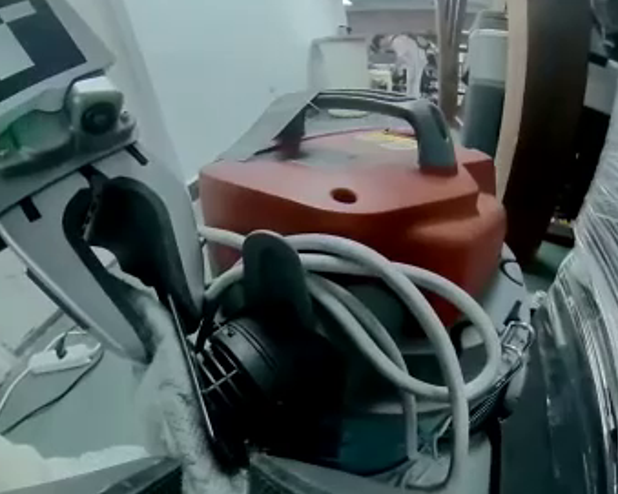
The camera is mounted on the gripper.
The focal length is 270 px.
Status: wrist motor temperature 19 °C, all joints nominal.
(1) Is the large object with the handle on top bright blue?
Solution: No, it is red.
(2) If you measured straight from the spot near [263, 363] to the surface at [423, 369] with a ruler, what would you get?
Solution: 3.6 in.
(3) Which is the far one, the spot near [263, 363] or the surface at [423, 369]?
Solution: The surface at [423, 369].
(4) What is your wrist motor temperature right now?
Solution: 19 °C
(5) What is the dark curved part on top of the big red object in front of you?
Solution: A carrying handle
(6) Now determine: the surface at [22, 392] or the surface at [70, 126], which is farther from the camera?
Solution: The surface at [22, 392].
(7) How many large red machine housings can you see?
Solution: One
